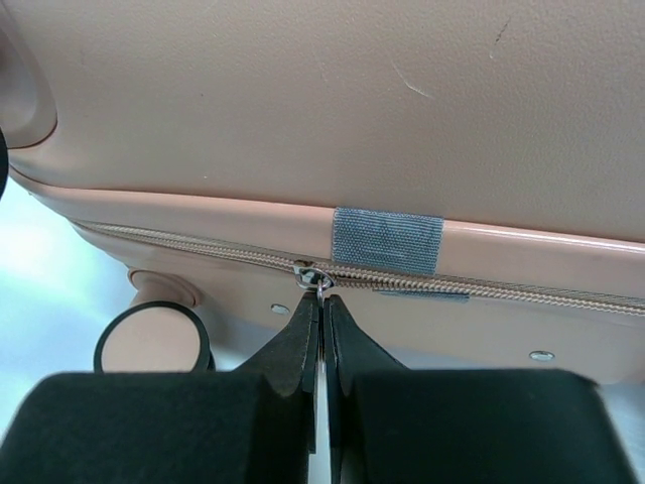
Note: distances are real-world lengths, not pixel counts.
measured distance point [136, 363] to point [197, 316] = 36 millimetres
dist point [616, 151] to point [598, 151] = 4 millimetres
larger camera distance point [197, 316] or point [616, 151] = point [197, 316]
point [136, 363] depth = 189 millimetres
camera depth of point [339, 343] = 97 millimetres
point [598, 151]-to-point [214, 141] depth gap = 26 millimetres
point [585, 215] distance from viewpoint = 101 millimetres
